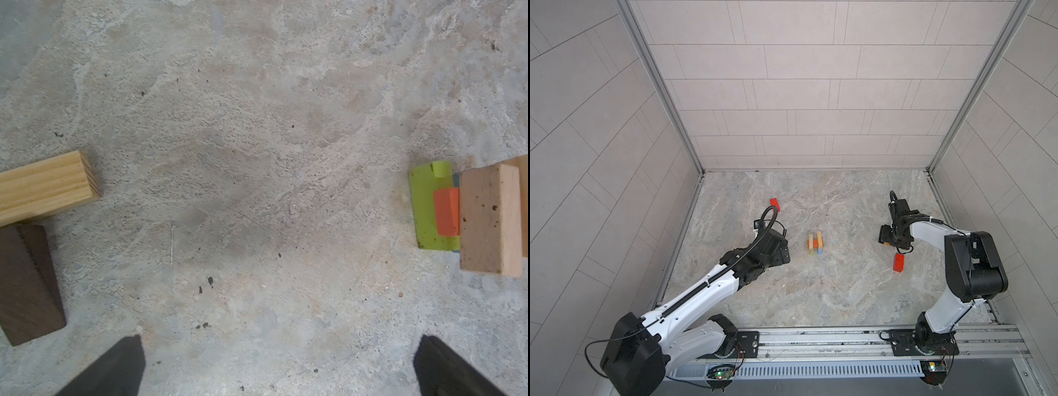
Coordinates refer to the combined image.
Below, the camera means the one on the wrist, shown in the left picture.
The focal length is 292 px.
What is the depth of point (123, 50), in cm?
20.9
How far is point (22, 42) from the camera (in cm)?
19.7
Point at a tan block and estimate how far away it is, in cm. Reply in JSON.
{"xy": [32, 191], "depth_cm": 17.2}
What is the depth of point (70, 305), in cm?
18.0
